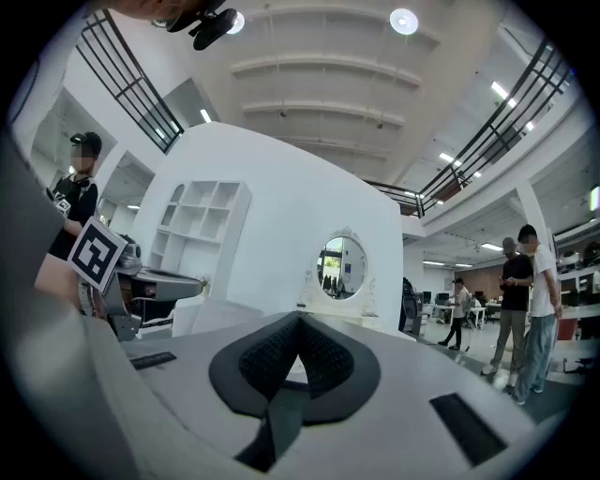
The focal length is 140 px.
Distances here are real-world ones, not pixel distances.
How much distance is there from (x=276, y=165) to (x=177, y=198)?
4.100 feet

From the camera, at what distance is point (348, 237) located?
1285mm

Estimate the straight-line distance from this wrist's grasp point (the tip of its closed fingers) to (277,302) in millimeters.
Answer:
1218

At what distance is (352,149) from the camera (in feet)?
15.14

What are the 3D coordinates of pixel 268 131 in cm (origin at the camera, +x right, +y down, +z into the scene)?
(-115.4, -407.2, 450.3)

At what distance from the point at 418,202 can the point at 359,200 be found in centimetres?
314.6

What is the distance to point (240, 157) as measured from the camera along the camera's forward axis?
5.637 ft

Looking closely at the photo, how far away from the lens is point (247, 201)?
4.777 ft

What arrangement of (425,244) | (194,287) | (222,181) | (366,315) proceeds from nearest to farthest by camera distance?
(194,287), (366,315), (222,181), (425,244)

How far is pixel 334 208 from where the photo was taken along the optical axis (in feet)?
4.63

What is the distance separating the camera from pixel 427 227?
9.227 feet

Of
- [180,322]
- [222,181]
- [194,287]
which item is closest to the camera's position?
[194,287]

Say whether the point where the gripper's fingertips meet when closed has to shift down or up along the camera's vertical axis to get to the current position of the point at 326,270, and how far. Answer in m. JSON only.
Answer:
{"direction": "down", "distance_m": 0.224}

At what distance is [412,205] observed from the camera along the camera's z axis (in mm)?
3202

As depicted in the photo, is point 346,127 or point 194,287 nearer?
point 194,287

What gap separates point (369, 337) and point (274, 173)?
1775 millimetres

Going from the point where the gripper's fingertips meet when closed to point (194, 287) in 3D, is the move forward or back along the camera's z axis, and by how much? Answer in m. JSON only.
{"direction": "forward", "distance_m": 0.068}

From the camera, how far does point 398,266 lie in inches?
48.16

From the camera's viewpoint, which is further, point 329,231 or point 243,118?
point 243,118

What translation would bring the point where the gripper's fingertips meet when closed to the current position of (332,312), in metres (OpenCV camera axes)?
(0.280, 0.549, 0.975)

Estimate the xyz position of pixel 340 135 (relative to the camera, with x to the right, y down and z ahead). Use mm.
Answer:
(1504, -3800, 4354)

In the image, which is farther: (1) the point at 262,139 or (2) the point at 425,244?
(2) the point at 425,244

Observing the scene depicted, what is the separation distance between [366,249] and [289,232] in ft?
2.46

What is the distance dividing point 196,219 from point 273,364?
71.21 inches

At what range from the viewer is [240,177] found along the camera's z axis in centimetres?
161.1

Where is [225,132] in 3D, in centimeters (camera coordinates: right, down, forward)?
(-128.9, -187.7, 195.8)

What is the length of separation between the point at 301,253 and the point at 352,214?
2.148 ft
